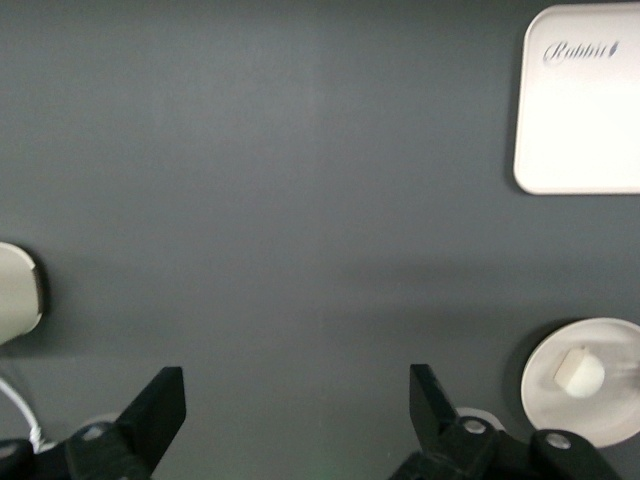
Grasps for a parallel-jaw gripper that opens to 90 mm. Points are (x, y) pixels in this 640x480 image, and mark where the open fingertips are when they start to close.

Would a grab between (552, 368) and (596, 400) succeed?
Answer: Yes

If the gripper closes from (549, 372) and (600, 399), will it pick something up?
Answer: Yes

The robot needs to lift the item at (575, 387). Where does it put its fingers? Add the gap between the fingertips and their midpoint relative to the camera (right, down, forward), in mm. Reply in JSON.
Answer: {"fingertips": [[559, 396], [605, 355]], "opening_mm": 87, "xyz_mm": [375, 191, 555]}

